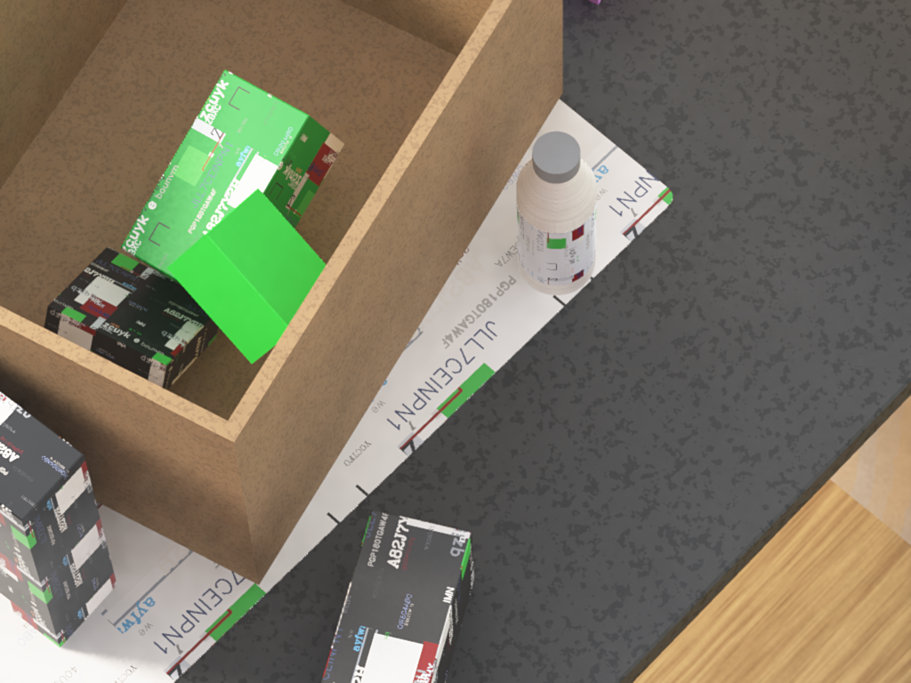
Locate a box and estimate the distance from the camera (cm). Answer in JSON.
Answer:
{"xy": [133, 318], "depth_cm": 263.8}

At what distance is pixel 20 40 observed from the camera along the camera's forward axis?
264.6 centimetres

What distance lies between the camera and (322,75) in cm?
276.6

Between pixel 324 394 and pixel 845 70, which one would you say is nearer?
pixel 324 394

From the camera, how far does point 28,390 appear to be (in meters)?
2.53

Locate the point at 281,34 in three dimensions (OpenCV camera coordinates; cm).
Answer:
(-11.6, -20.5, 278.0)

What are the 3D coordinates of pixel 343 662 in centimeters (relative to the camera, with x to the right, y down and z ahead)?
(-6.7, 19.3, 250.8)

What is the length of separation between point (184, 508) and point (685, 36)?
1.615ft

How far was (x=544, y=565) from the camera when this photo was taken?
2.62m

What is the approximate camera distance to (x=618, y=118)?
2751 mm

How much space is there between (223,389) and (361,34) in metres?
0.27

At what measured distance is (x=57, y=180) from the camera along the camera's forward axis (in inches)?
107.73

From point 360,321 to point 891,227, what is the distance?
38.3cm

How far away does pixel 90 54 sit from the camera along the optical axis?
2.77 meters

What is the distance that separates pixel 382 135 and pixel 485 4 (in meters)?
0.12

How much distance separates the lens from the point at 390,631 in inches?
99.06
